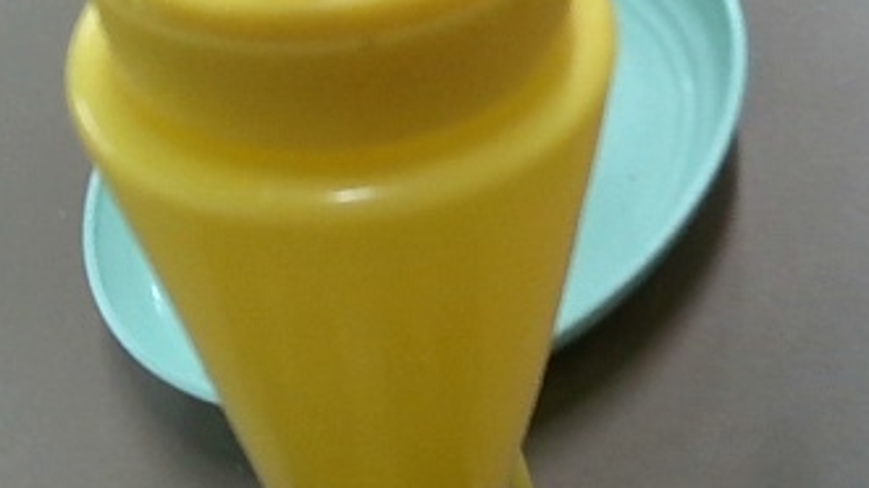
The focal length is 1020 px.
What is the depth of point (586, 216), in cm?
27.1
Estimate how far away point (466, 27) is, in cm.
6.3
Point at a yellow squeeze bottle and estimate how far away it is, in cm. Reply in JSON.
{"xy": [339, 51], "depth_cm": 6.1}
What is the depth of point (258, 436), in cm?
8.8
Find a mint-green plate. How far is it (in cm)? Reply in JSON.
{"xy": [678, 82], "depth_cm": 28.4}
